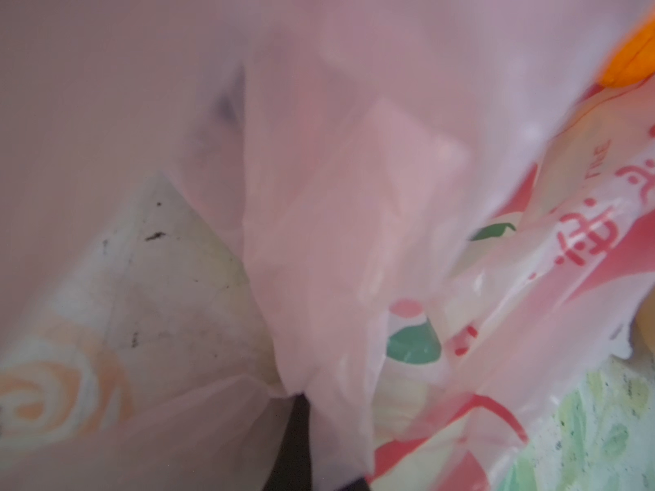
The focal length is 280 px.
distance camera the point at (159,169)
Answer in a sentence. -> From where the picture was taken, the point at (159,169) is about 81 millimetres away.
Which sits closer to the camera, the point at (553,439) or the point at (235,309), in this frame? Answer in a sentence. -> Of the point at (553,439) and the point at (235,309), the shallower in depth is the point at (235,309).
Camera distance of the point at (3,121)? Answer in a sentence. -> From the viewpoint of this photo, the point at (3,121) is 65 millimetres away.
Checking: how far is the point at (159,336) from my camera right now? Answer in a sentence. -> The z-distance from the camera to the point at (159,336) is 79 millimetres.
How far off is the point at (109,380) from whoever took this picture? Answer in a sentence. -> The distance from the camera to the point at (109,380) is 74 millimetres.
